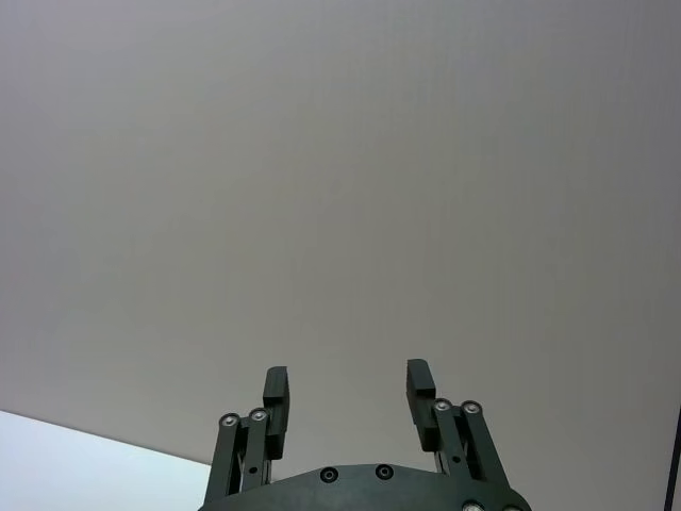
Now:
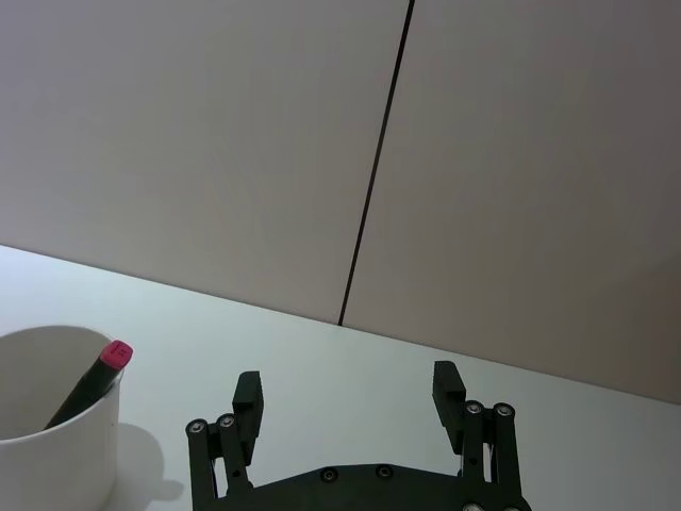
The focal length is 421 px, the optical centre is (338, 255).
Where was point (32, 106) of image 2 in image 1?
[228, 311]
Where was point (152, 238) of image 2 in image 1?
[355, 457]
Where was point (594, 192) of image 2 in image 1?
out of view
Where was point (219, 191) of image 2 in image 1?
[450, 393]
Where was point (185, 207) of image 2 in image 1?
[402, 415]
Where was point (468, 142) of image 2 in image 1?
out of view
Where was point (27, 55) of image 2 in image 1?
[230, 261]
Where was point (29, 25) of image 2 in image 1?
[236, 231]
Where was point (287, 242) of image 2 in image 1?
[555, 460]
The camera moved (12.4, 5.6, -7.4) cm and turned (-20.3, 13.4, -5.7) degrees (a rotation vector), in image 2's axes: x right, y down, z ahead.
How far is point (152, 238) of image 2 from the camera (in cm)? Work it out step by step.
In image 1: (355, 457)
Lens distortion: small
With the camera's turn undone = (355, 457) rotated by (20.3, -13.4, 5.7) degrees = (246, 292)
Disparity in x = 246 - 152 = 94 px
Pixels from centre = 246 - 338 = -92 px
Depth = (focal length · move right - pixels from centre · move ahead) / disparity = (421 · 12.4 - (-92) · (-7.4)) / 94 = (5220.4 - 680.8) / 94 = 4539.6 / 94 = 48.3 cm
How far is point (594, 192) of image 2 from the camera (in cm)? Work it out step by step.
In image 1: out of view, so can't triangulate
Depth ≈ 35.4 cm
